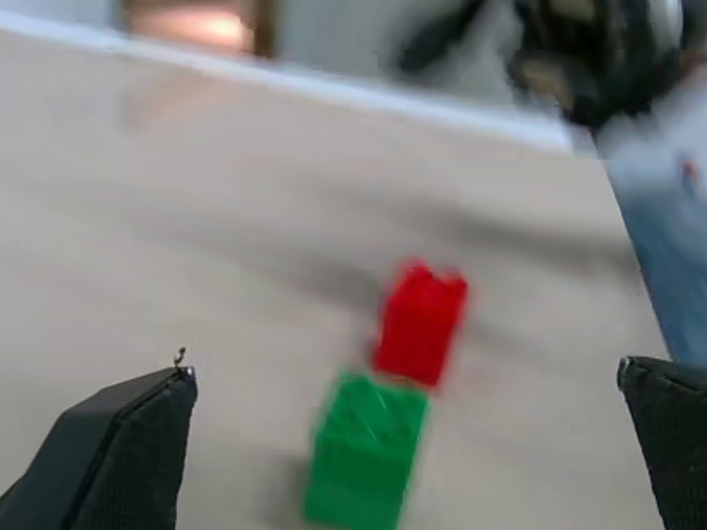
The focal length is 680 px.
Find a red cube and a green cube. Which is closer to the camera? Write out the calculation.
Red cube: at (421, 323), depth: about 27.4 cm
Green cube: at (368, 457), depth: about 20.0 cm
Depths: 20.0 < 27.4
Closer to the camera: green cube
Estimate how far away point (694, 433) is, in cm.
8.3
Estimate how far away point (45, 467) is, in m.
0.07
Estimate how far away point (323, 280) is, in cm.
34.9
